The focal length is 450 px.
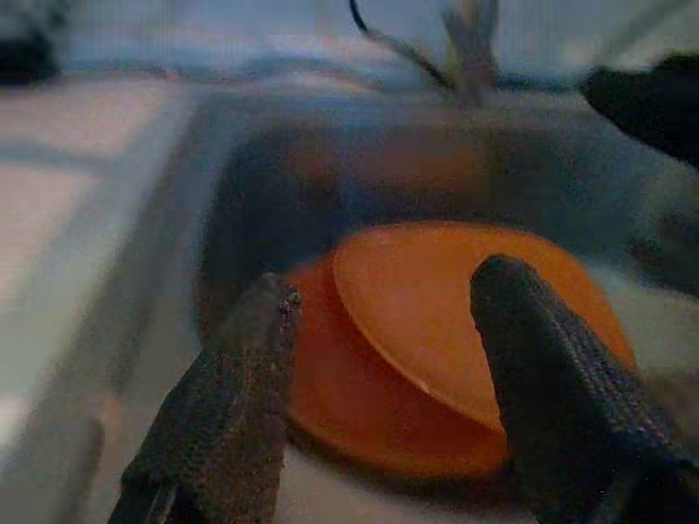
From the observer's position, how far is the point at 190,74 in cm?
42.5

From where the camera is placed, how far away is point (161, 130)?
32.0 centimetres

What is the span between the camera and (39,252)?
0.19 m

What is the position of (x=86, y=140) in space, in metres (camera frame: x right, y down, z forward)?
(-0.181, -0.085, 0.296)

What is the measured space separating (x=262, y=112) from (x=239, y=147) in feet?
0.20

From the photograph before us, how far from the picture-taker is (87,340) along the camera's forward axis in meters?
0.15

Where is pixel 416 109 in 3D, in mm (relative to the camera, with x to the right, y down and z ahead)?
(59, -146, 410)

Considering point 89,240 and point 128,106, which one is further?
point 128,106

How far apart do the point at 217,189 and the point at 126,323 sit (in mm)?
127

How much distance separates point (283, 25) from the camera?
0.43 metres

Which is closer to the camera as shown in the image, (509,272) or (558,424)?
(558,424)

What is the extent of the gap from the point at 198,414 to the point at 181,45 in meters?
0.45

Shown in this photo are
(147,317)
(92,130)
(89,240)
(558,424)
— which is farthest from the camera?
(92,130)

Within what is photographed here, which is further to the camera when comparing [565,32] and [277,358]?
[565,32]

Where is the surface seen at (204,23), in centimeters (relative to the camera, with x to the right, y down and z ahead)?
(-14.2, -23.2, 41.6)

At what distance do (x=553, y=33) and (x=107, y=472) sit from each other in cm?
54.9

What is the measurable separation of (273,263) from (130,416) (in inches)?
10.44

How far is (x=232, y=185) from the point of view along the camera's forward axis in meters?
0.30

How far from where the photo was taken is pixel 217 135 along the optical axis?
0.33m

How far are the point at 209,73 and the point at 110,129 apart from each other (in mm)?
150

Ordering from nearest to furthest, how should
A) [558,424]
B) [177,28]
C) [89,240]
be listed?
[558,424], [89,240], [177,28]

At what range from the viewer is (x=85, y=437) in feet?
0.41

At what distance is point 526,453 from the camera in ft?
0.24
